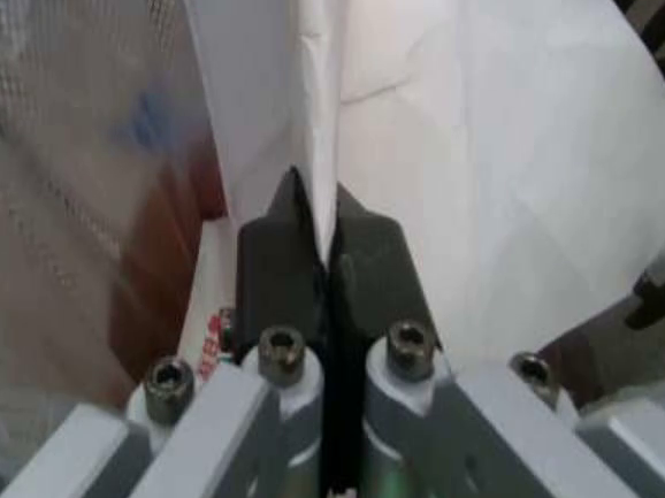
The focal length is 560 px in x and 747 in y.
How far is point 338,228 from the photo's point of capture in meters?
0.123

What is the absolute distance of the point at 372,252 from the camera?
11.7 centimetres

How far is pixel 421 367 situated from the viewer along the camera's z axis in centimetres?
9.5

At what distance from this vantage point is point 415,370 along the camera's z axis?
0.094m

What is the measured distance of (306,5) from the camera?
0.120 m

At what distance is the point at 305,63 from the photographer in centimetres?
12.1

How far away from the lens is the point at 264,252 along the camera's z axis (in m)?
0.115
